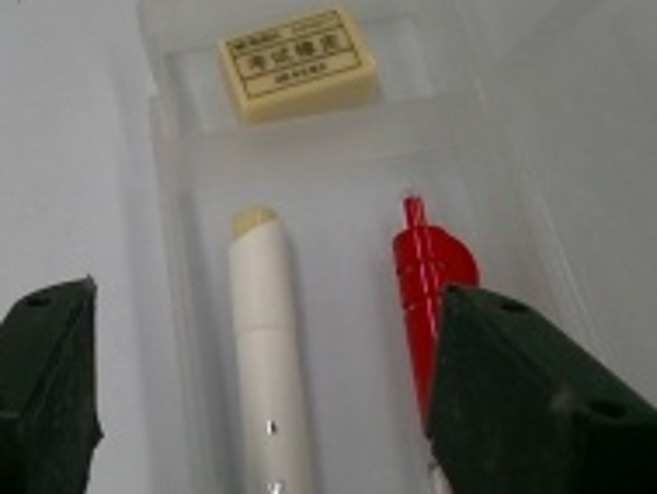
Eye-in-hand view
Input: Distance of point (154,88) from the lens, in meters? Format: JSON
Output: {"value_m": 0.189}
Input: Point (450,370) and the white pen seen at (272,440): distance, in meters? Format: JSON
Output: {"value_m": 0.052}
Input: Compute the norm of the vector from the open translucent pencil case seen at (359,213) to point (325,474). (Unit: meters) Format: JSON
Output: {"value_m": 0.059}
Input: Roughly how much farther back than point (325,474) is point (363,43), in meters? Format: JSON
Output: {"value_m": 0.031}
Input: quick q: the white pen seen at (272,440) under 0.1m from the cam? Format: JSON
Output: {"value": false}
